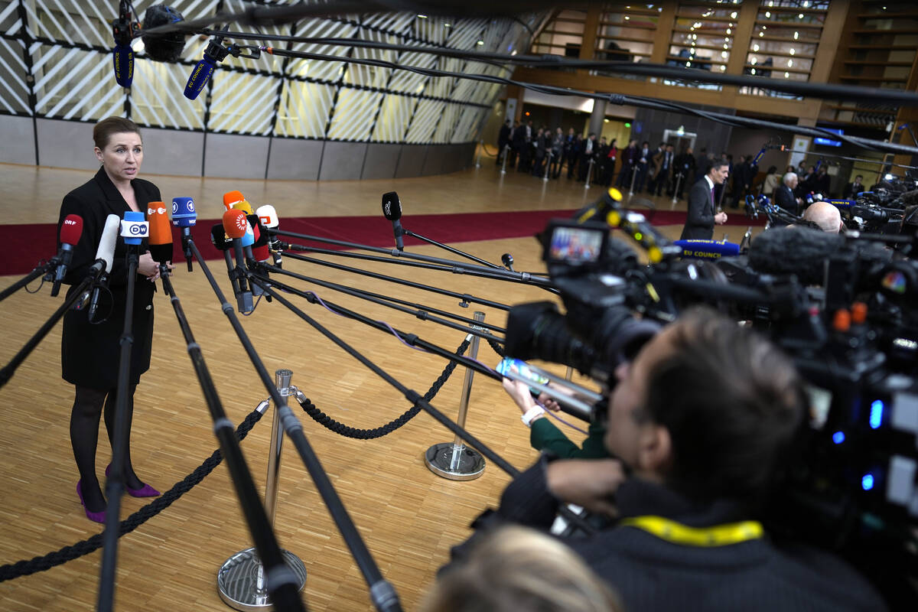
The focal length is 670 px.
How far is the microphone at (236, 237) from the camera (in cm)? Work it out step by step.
Edge pixels: (234, 209), (251, 312)
Real size across the line of sight ≈ 38.7 cm
Apparent size = sqrt((251 - 234)^2 + (312 - 209)^2) = 104 px
Distance = focal length * real size / apparent size = 670 * 38.7 / 104 = 249.3 cm
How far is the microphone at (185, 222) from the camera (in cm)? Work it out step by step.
Edge pixels: (188, 196), (188, 271)
Real size across the line of sight ≈ 30.2 cm
Apparent size = 271 - 196 = 75 px
Distance = focal length * real size / apparent size = 670 * 30.2 / 75 = 269.8 cm
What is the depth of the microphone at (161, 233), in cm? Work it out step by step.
Edge pixels: (159, 201), (162, 264)
Real size across the line of sight ≈ 24.0 cm
Apparent size = sqrt((162 - 159)^2 + (264 - 201)^2) = 63 px
Distance = focal length * real size / apparent size = 670 * 24.0 / 63 = 255.2 cm
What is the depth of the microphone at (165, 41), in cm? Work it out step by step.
Edge pixels: (163, 3), (164, 62)
Real size across the line of sight ≈ 26.3 cm
Apparent size = sqrt((164 - 163)^2 + (62 - 3)^2) = 59 px
Distance = focal length * real size / apparent size = 670 * 26.3 / 59 = 298.7 cm
